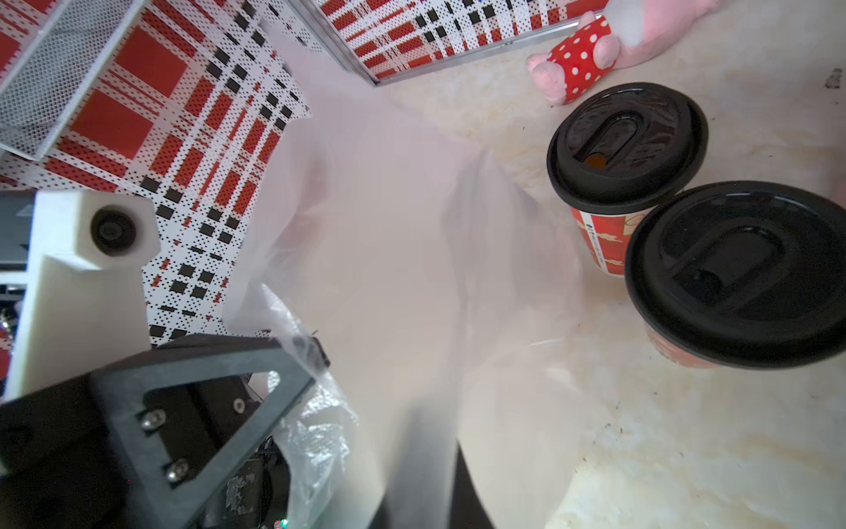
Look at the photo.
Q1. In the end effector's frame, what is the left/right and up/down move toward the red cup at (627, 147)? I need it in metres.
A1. 0.122 m right, then 0.064 m up

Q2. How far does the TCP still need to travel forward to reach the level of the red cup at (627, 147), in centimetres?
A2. about 13.1 cm

